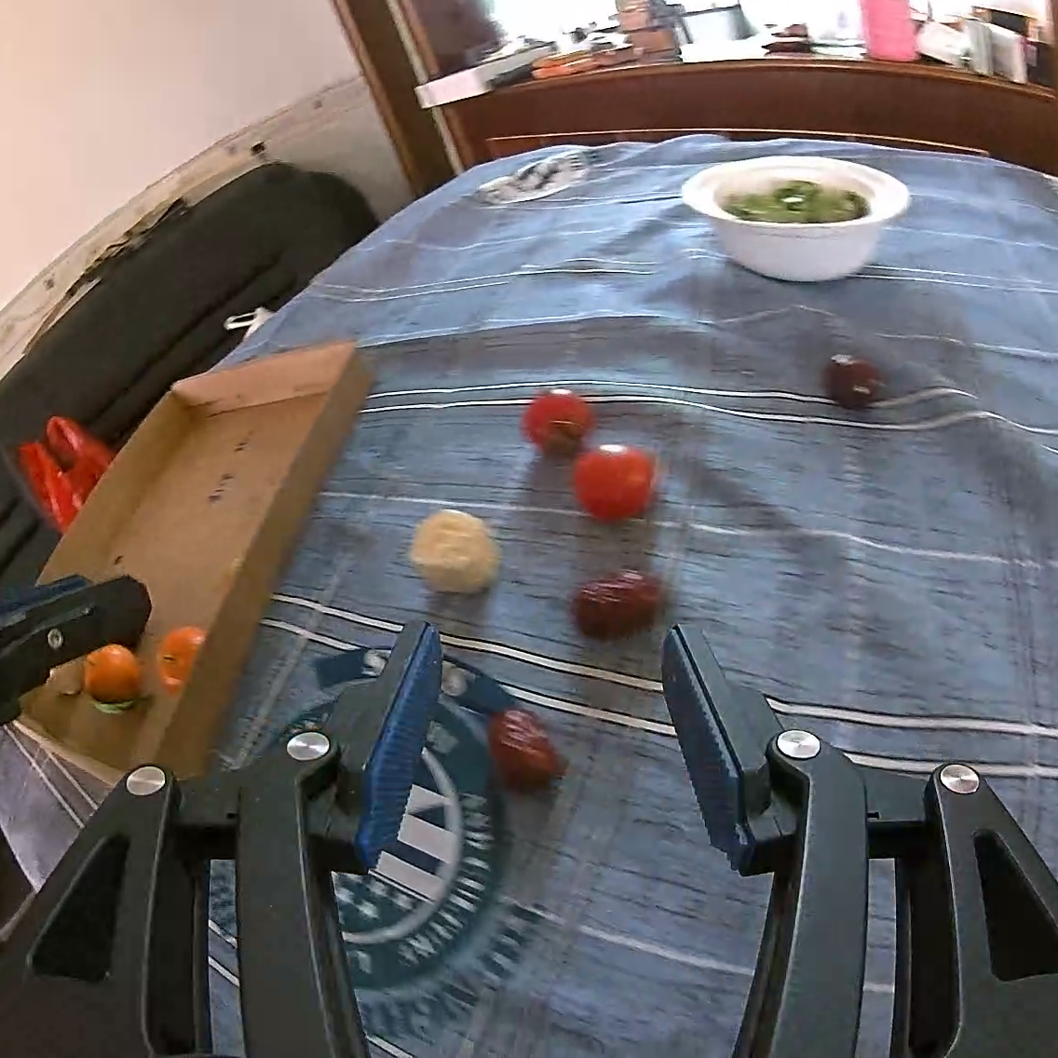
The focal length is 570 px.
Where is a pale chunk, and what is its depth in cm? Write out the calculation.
Position in the image: (452, 551)
Opposite edges: (412, 543), (500, 563)
Apparent size = sqrt((500 - 412)^2 + (563 - 543)^2) = 90 px
True size ≈ 3.7 cm
Distance from the camera = focal length * true size / apparent size = 570 * 3.7 / 90 = 23.4 cm
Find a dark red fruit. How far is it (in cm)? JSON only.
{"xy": [526, 749], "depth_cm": 16.9}
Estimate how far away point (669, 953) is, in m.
0.12
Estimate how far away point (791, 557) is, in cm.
20.3
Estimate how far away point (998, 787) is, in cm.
11.9
